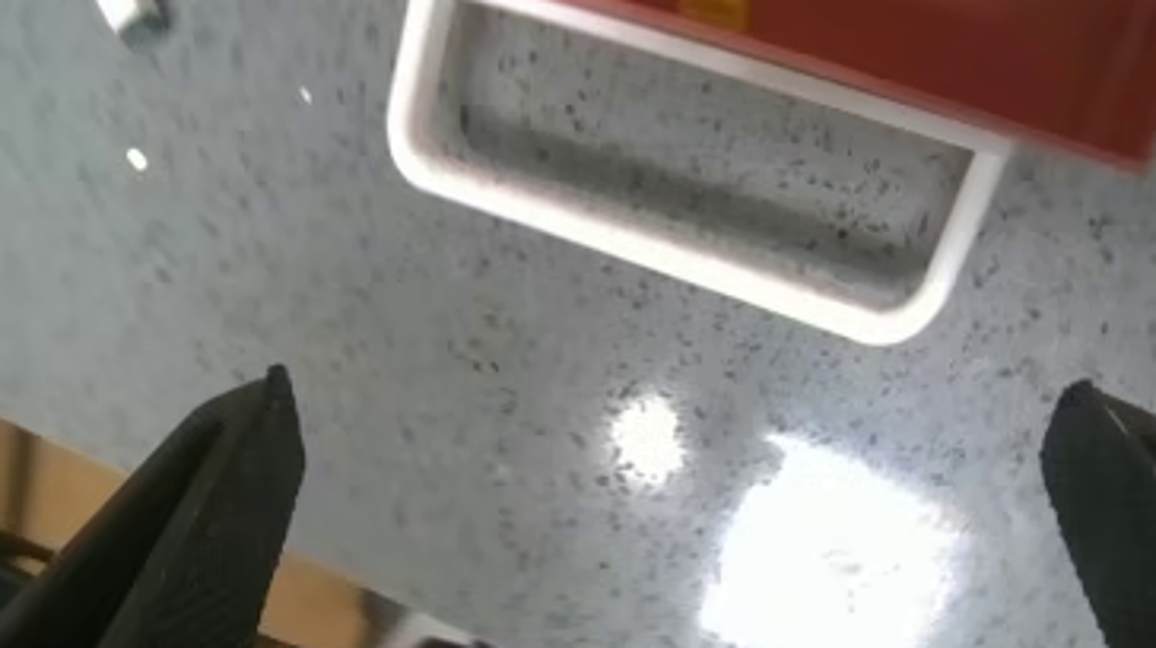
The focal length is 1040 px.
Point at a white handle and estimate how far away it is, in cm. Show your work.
Location: (709, 262)
Edge pixels: (395, 67), (967, 250)
Size in pixels = sqrt((967 - 395)^2 + (250 - 67)^2) = 601 px
True size ≈ 14.8 cm
Distance = focal length * true size / size in pixels = 1040 * 14.8 / 601 = 25.6 cm
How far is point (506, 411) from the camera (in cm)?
32.0
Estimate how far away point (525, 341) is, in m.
0.312
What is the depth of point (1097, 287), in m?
0.263
